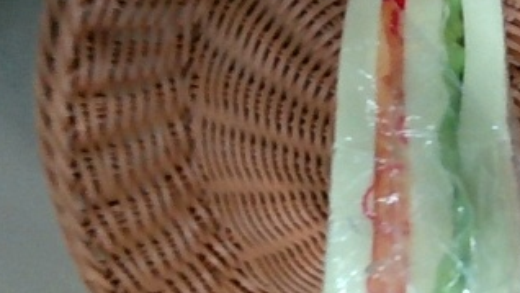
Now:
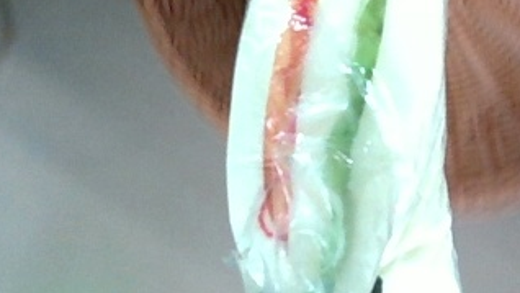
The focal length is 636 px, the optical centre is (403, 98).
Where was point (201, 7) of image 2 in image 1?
[144, 188]
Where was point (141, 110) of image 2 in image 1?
[61, 271]
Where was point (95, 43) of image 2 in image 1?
[14, 182]
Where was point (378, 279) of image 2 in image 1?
moved
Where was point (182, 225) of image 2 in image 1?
out of view
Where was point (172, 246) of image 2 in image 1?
out of view
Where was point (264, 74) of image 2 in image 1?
moved
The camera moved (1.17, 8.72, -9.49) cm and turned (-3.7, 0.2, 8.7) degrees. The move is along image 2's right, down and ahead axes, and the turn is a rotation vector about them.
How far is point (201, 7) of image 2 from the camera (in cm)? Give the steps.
Same point in image 1: (144, 188)
Lens distortion: small
Without the rotation = (144, 188) rotated by (3.7, -0.2, -8.7) degrees = (157, 185)
Shift in y = 185 - 7 = 178 px
Pixels from centre = 185 - 98 = 87 px
Depth = (focal length * move down - pixels from centre * move ahead) / shift = (636 * 8.72 - 87 * (-9.49)) / 178 = (5545.92 - (-825.63)) / 178 = 6371.55 / 178 = 35.8 cm
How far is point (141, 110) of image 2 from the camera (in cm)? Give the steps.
Same point in image 1: (61, 271)
Lens distortion: small
Without the rotation = (61, 271) rotated by (3.7, -0.2, -8.7) degrees = (91, 277)
Shift in y = 277 - 110 = 167 px
Pixels from centre = 277 - 98 = 179 px
Depth = (focal length * move down - pixels from centre * move ahead) / shift = (636 * 8.72 - 179 * (-9.49)) / 167 = (5545.92 - (-1698.71)) / 167 = 7244.63 / 167 = 43.4 cm
